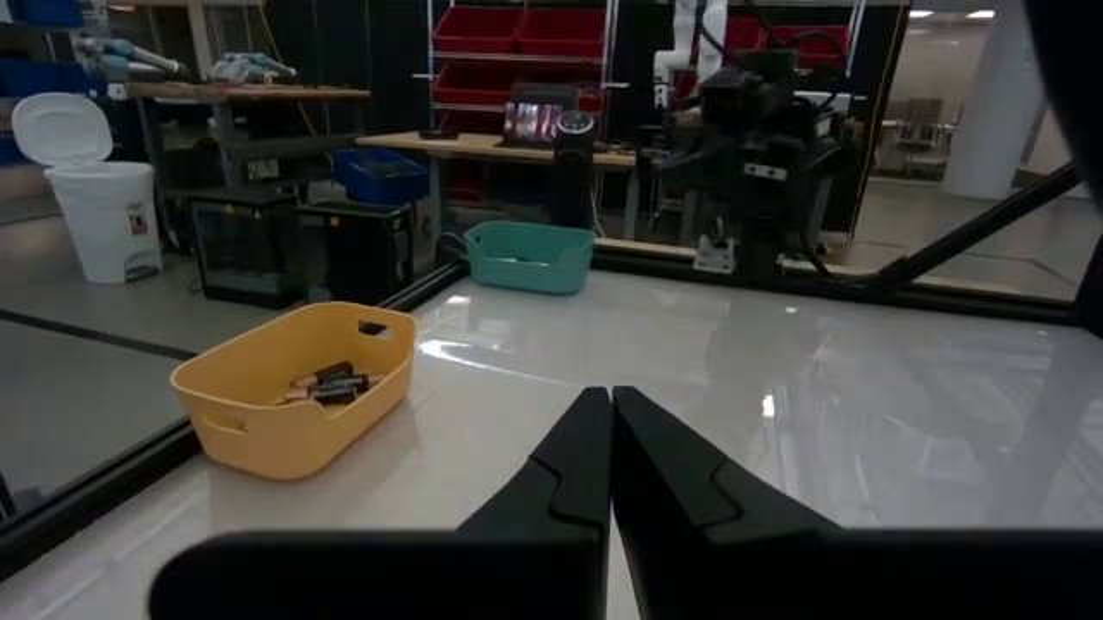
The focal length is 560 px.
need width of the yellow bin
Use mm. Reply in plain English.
Approximately 158 mm.

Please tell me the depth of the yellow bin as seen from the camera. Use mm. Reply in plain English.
323 mm.

